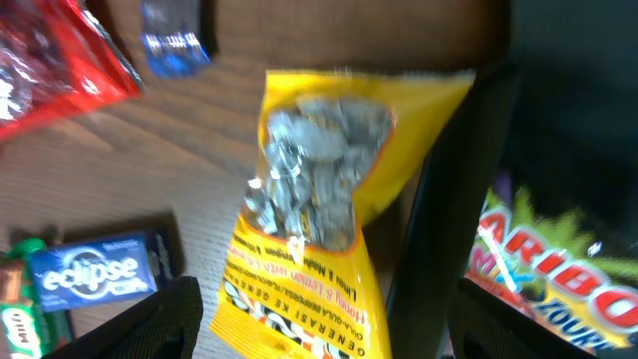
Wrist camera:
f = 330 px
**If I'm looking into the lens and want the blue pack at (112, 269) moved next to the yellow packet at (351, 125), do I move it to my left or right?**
left

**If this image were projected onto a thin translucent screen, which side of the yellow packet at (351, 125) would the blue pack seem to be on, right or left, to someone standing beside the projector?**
left

